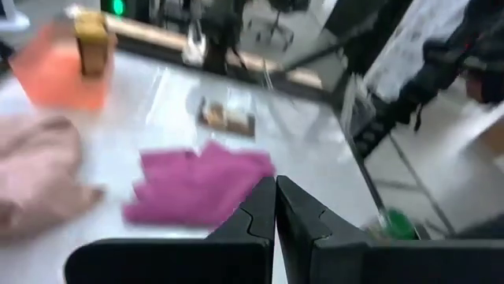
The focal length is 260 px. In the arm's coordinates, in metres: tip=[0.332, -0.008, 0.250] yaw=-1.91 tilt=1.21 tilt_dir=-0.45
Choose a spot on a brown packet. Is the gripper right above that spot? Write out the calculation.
Brown packet: at (227, 117)
Going straight down, the gripper lands: below the image
Offset right in the image: about -0.001 m
Offset up in the image: about 0.379 m
Image right, in the arm's axes = (cos(yaw), sin(yaw)) = (cos(-1.91), sin(-1.91)) = (-0.333, -0.943)
Image up, in the arm's axes = (-sin(yaw), cos(yaw)) = (0.943, -0.333)
Move = offset right * image right + offset up * image up = -0.001 * (-0.333, -0.943) + 0.379 * (0.943, -0.333) = (0.358, -0.125) m
Target = tip + move = (0.332, -0.008) + (0.358, -0.125) = (0.690, -0.133) m
Length of the move = sqrt(0.358^2 + (-0.125)^2) = 0.379 m
Lined up (within 0.02 m)? 0.379 >= 0.02, so no
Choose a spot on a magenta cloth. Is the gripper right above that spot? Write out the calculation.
Magenta cloth: at (201, 181)
Going straight down, the gripper lands: below the image
Offset right in the image: about -0.028 m
Offset up in the image: about 0.177 m
Image right, in the arm's axes = (cos(yaw), sin(yaw)) = (cos(-1.91), sin(-1.91)) = (-0.333, -0.943)
Image up, in the arm's axes = (-sin(yaw), cos(yaw)) = (0.943, -0.333)
Move = offset right * image right + offset up * image up = -0.028 * (-0.333, -0.943) + 0.177 * (0.943, -0.333) = (0.176, -0.033) m
Target = tip + move = (0.332, -0.008) + (0.176, -0.033) = (0.508, -0.041) m
Length of the move = sqrt(0.176^2 + (-0.033)^2) = 0.179 m
Lined up (within 0.02 m)? 0.179 >= 0.02, so no
